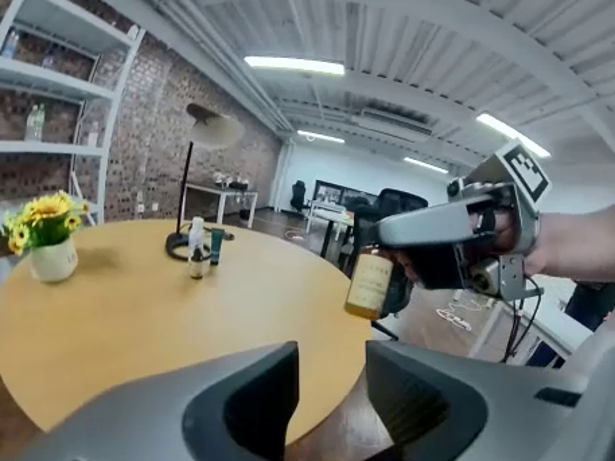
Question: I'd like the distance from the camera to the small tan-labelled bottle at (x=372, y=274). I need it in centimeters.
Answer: 14.8 cm.

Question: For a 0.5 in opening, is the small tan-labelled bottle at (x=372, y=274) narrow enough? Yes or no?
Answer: No.

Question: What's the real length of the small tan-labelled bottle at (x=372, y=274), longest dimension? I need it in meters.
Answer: 0.052 m.

